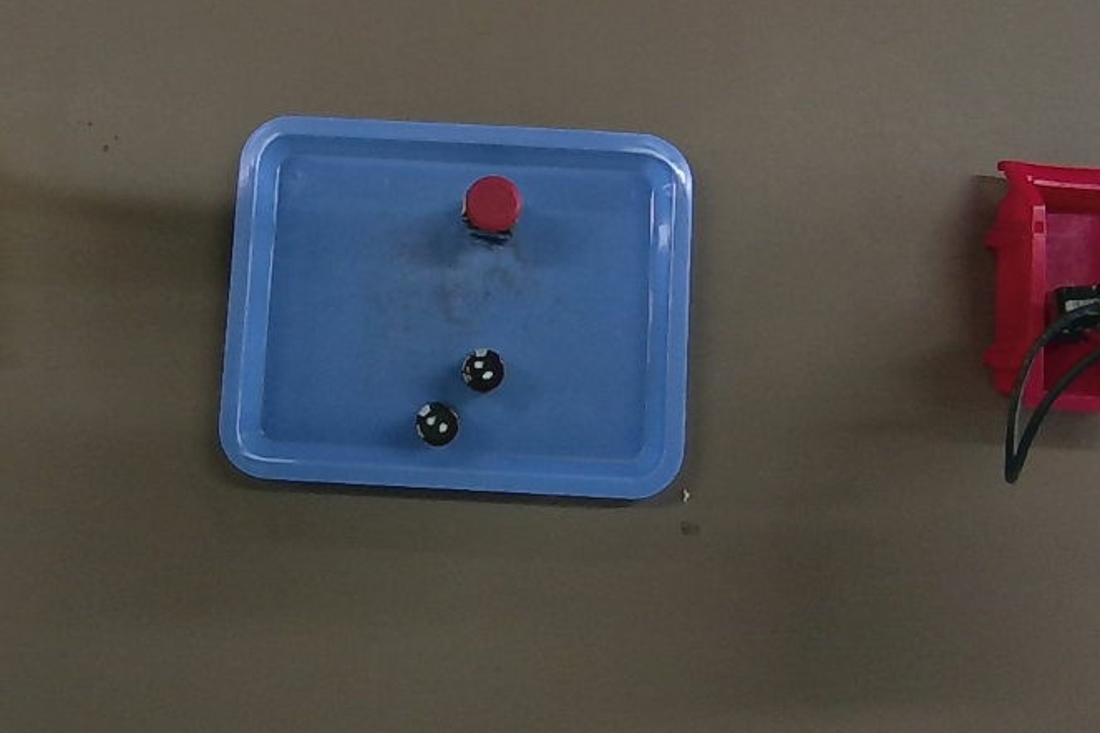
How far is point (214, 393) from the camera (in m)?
0.84
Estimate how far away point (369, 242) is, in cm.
85.3
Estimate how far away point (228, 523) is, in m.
0.84
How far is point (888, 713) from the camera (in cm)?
81.7
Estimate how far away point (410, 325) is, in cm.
84.9
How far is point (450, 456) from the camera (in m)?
0.82
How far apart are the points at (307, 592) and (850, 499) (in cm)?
40.5
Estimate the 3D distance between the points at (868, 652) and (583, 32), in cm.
50.5
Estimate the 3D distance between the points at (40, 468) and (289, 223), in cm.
25.7
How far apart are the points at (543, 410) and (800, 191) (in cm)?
25.4
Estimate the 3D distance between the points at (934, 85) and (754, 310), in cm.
22.8
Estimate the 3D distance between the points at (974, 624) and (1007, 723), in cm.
7.2
